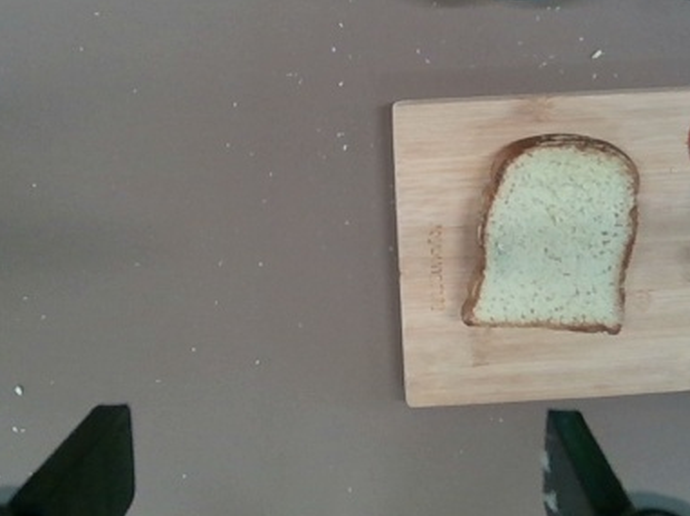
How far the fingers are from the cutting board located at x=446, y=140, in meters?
0.328m
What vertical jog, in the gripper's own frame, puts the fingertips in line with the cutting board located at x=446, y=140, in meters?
up 0.044m
